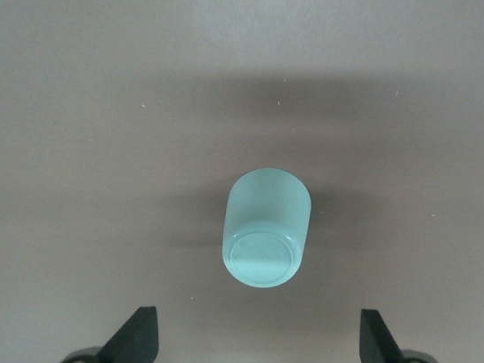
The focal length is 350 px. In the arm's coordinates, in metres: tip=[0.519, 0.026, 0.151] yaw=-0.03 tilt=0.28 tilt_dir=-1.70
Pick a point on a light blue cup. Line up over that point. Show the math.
Light blue cup: pixel (268, 212)
Where the gripper would land: (270, 237)
Gap right in the image ≈ -0.002 m
Gap up in the image ≈ 0.010 m
Image right, in the arm's axes = (cos(yaw), sin(yaw)) = (cos(-0.03), sin(-0.03)) = (1.000, -0.030)
Image up, in the arm's axes = (-sin(yaw), cos(yaw)) = (0.030, 1.000)
Move = gap right × image right + gap up × image up = -0.002 × (1.000, -0.030) + 0.010 × (0.030, 1.000) = (-0.002, 0.010) m
Target = tip + move = (0.519, 0.026) + (-0.002, 0.010) = (0.517, 0.036) m
Distance to move = √((-0.002)² + 0.010²) = 0.010 m
Already lined up (within 0.02 m)? 0.010 < 0.02, so yes
